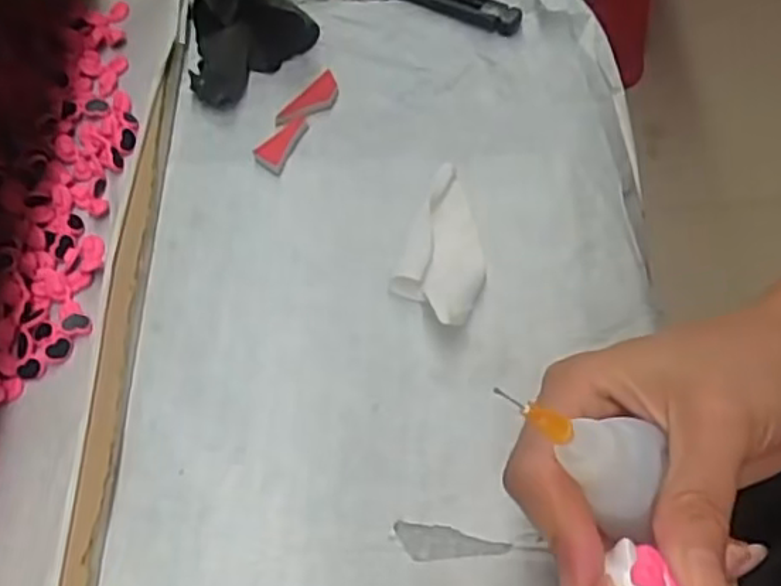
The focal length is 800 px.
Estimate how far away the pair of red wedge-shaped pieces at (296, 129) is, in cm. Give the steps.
Endpoints: (333, 74), (261, 167)
True size ≈ 5.6 cm
Apparent size = √((333 − 261)² + (167 − 74)²) = 118 px
Distance = focal length × true size / apparent size = 800 × 5.6 / 118 = 38.0 cm
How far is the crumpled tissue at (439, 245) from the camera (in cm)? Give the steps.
Endpoints: (453, 166), (394, 294)
True size ≈ 5.9 cm
Apparent size = √((453 − 394)² + (294 − 166)²) = 141 px
Distance = focal length × true size / apparent size = 800 × 5.9 / 141 = 33.5 cm
